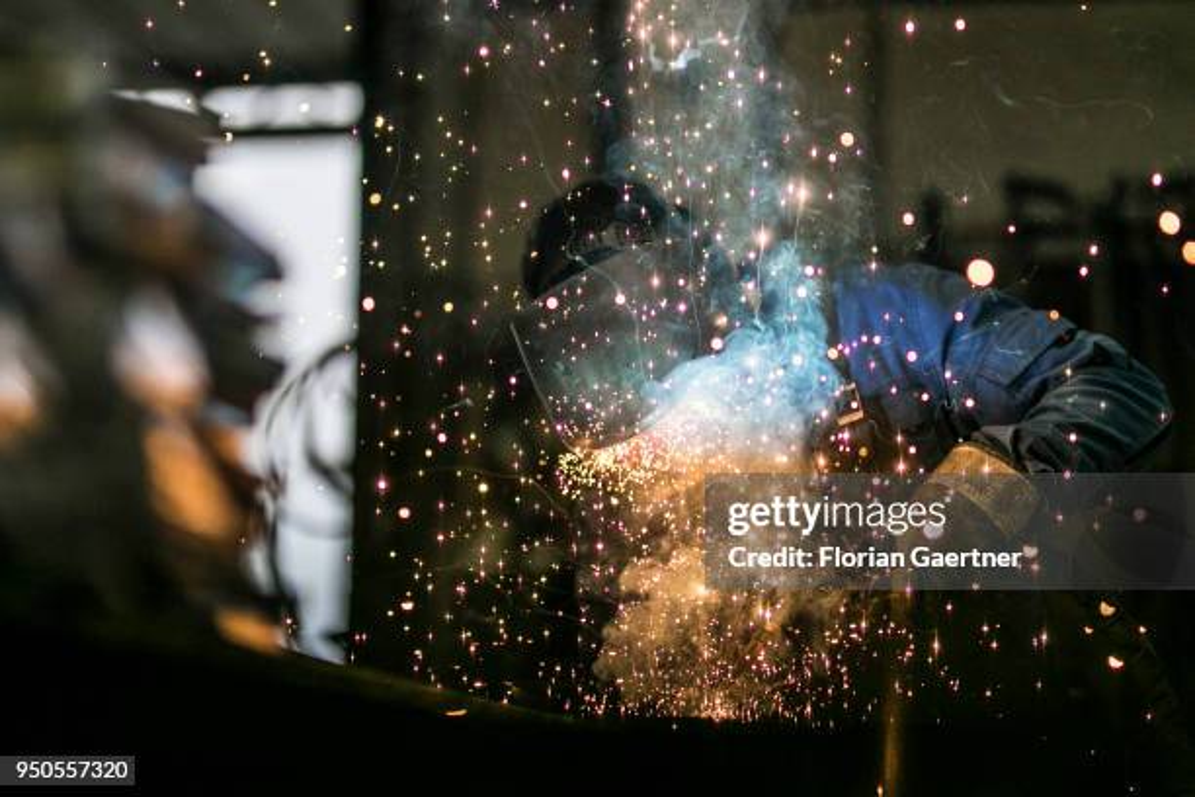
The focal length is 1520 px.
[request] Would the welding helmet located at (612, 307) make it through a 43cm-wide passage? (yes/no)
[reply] yes
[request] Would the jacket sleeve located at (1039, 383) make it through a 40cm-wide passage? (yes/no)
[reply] yes
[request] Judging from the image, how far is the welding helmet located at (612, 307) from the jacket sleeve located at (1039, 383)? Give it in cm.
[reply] 53cm
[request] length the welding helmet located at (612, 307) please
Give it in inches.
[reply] 13in
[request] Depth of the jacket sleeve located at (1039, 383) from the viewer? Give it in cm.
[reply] 180cm
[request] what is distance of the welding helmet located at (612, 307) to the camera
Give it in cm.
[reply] 193cm
